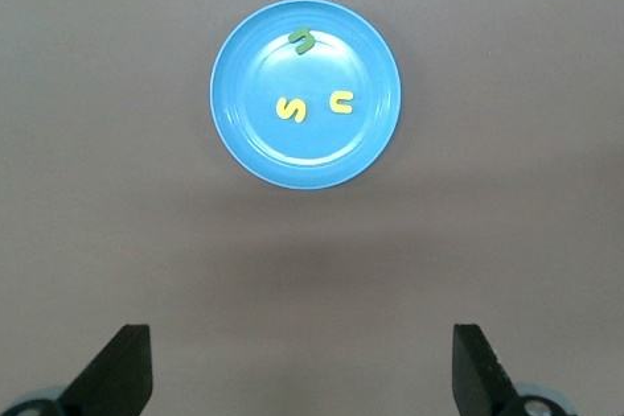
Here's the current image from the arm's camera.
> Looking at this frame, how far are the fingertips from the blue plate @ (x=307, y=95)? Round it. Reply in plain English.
0.40 m, roughly.
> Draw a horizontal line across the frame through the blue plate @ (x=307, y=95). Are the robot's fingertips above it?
No.
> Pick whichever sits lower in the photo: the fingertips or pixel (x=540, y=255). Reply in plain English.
The fingertips are lower in the photo.
